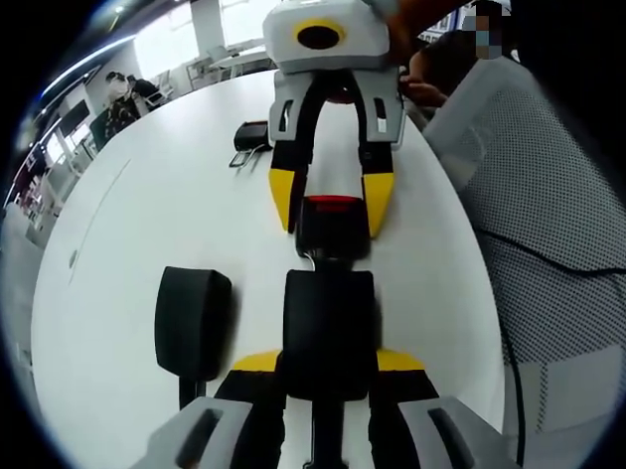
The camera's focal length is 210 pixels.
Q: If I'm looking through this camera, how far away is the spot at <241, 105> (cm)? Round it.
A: Roughly 34 centimetres
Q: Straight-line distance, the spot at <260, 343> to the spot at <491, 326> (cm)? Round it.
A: Roughly 17 centimetres
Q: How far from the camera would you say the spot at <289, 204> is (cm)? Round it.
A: Roughly 15 centimetres
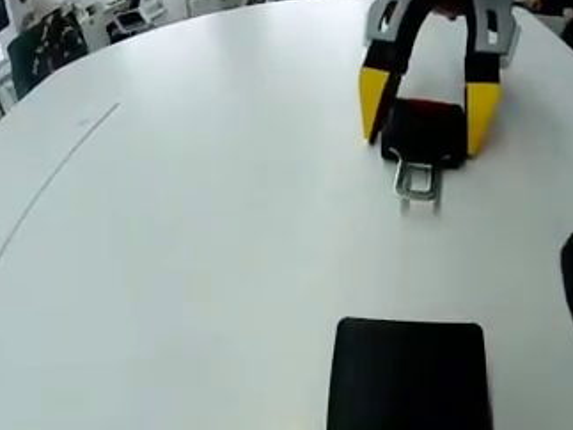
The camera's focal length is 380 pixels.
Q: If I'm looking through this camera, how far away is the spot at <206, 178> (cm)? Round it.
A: Roughly 25 centimetres
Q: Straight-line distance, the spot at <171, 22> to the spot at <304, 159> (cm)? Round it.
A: Roughly 457 centimetres
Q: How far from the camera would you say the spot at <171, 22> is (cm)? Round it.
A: Roughly 393 centimetres
